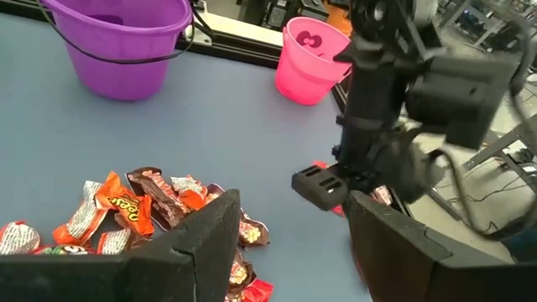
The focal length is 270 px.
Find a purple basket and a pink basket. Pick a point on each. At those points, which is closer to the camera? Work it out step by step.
Purple basket: at (122, 42), depth ≈ 29.8 cm
Pink basket: at (312, 59), depth ≈ 45.8 cm
Depths: 29.8 < 45.8
Answer: purple basket
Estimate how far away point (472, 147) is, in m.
0.220
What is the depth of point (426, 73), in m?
0.231
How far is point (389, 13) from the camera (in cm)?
22.0
